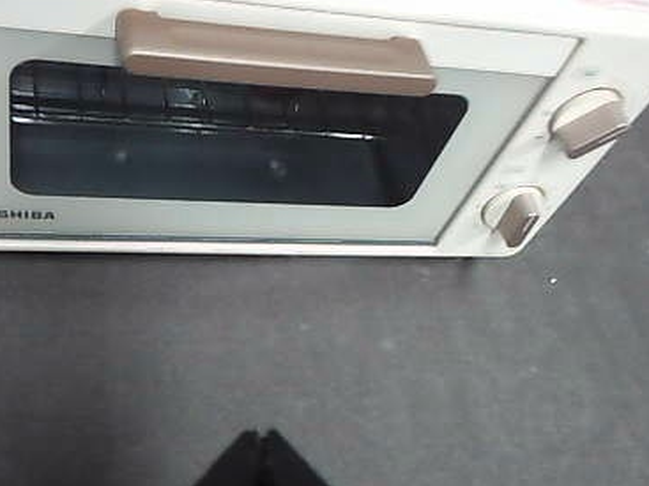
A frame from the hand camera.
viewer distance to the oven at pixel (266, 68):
327 millimeters
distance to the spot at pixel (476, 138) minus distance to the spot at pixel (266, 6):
108 millimeters
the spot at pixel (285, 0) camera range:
336 millimeters
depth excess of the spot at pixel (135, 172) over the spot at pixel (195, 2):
92 millimeters
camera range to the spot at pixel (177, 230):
455 millimeters
